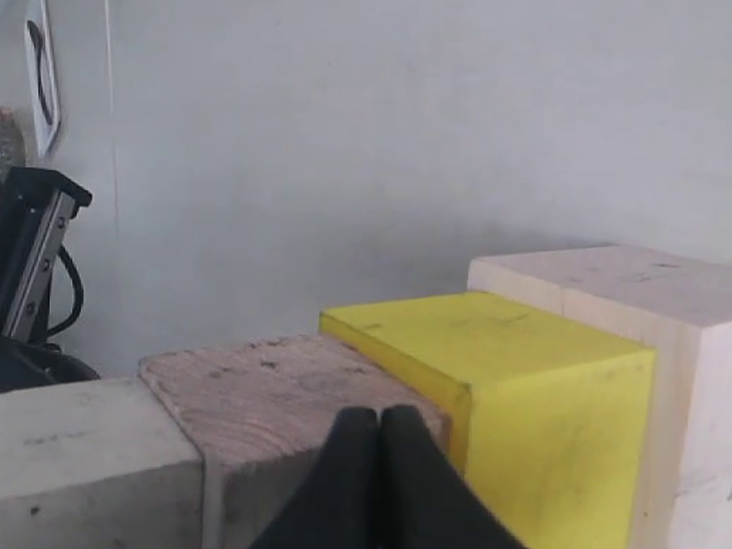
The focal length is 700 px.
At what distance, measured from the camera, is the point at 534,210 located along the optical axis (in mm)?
304

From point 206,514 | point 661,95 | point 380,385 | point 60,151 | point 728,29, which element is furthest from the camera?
point 60,151

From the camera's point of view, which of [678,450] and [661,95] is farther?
[661,95]

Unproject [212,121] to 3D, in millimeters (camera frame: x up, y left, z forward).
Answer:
(133, 134, 607)

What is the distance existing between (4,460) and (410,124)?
29.2cm

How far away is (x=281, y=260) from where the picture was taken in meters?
0.517

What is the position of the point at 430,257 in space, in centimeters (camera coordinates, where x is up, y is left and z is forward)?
(0.9, -3.4, 36.8)

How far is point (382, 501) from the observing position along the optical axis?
0.335 ft

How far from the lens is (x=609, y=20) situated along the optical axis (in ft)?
0.870

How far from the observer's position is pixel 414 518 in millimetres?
82

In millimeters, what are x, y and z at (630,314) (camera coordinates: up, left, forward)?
(-10, -66, 175)

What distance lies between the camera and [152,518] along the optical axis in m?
0.118

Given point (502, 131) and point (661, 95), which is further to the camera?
point (502, 131)

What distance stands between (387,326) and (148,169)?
66.0cm

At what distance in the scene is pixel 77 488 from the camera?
0.110 meters

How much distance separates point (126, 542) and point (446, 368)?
0.226ft

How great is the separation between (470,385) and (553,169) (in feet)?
0.578

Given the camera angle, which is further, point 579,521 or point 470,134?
point 470,134

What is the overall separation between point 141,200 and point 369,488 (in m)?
0.767

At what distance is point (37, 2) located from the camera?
3.956 ft

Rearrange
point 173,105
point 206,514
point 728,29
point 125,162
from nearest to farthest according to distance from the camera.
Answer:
point 206,514
point 728,29
point 173,105
point 125,162

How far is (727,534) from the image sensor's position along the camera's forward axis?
19.0 cm

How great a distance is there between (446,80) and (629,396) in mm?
220
